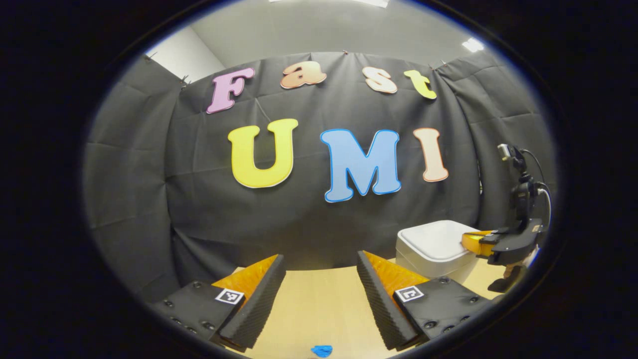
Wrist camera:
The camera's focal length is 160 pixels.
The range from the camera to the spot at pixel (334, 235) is 63 cm.
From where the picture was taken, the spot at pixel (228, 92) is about 63 cm away.
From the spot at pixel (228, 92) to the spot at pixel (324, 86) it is 53 cm.
